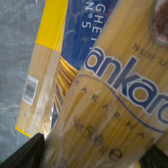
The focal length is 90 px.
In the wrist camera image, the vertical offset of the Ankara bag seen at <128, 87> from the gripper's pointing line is 58 millimetres up.
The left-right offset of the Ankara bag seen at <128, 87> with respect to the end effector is 27 millimetres right.
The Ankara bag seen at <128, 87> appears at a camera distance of 63 millimetres.
